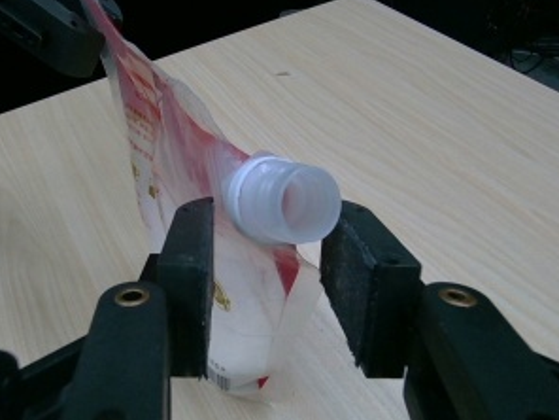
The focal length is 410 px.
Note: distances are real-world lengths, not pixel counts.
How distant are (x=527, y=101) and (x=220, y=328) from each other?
0.422 metres

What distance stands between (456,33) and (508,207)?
53.11 inches

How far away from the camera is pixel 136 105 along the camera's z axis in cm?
15.6

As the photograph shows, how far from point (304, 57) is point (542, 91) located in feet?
0.826

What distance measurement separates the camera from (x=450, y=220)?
0.341m

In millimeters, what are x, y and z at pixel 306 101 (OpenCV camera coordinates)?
(27, -113, 431)

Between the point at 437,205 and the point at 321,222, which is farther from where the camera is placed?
the point at 437,205

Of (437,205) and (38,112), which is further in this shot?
(38,112)

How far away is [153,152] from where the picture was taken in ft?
0.526

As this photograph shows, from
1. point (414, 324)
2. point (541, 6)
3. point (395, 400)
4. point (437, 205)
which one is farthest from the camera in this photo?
point (541, 6)

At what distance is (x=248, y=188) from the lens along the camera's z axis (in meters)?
0.110

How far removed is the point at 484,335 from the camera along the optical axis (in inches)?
2.51

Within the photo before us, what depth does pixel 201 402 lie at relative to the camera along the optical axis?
242 millimetres

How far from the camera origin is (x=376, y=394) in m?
0.253

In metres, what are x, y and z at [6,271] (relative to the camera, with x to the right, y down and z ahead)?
(-0.204, 0.046, 0.286)

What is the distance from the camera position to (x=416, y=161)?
38.2cm

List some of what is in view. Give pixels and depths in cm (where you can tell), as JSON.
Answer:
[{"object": "pouch film", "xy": [165, 140]}, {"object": "spout", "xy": [284, 199], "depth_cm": 8.6}]
